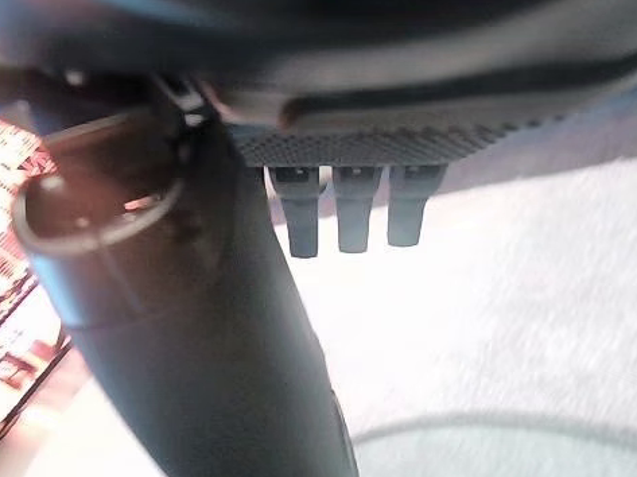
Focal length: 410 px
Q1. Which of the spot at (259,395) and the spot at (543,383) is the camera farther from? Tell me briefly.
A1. The spot at (543,383), I'd say.

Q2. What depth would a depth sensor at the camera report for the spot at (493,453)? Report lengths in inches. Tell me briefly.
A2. 19.0 inches.

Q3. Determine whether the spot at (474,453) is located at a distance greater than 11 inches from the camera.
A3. Yes.

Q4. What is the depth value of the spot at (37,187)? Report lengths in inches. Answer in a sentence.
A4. Its depth is about 2.4 inches.

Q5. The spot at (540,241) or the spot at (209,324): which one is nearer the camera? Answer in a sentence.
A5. That's the spot at (209,324).

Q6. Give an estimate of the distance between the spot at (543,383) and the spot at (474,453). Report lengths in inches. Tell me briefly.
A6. Around 5.0 inches, point to point.

